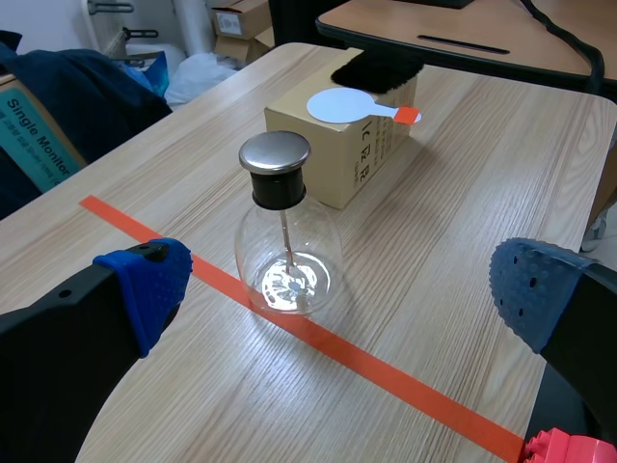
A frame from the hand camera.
Q1. Order the spot at (420, 267) and the spot at (349, 26) by distance to the camera: which is closest?
A1. spot at (420, 267)

Q2. Work out whether the spot at (591, 183) or the spot at (535, 416) is the more distant one.
A2. spot at (591, 183)

Q3. What distance is the spot at (435, 259) from the camera at (m)? A rough figure will do.
A3. 0.37

Q4. I want to know how far the spot at (142, 165) is from the camera. In m, please. A rough figure will do.
A4. 0.52

